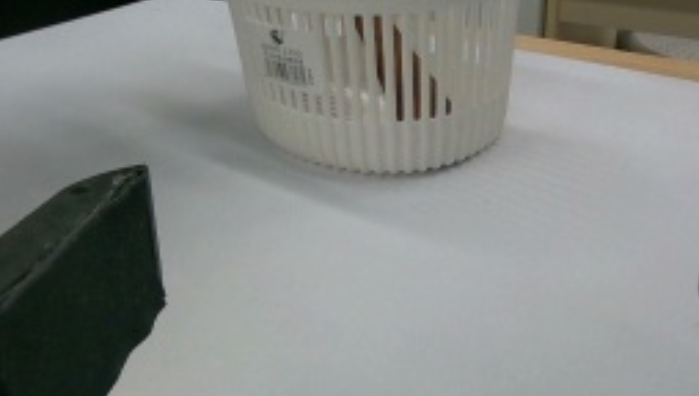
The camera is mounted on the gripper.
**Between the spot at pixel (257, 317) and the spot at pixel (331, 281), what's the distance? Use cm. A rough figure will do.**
I'd say 3 cm.

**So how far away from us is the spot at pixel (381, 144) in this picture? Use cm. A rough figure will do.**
Looks like 28 cm.

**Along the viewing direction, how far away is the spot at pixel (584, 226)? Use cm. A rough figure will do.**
I'd say 25 cm.

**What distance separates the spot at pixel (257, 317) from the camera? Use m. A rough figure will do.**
Looks like 0.22 m.

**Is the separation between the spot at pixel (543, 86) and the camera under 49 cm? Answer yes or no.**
Yes

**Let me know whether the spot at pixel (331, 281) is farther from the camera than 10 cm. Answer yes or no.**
Yes

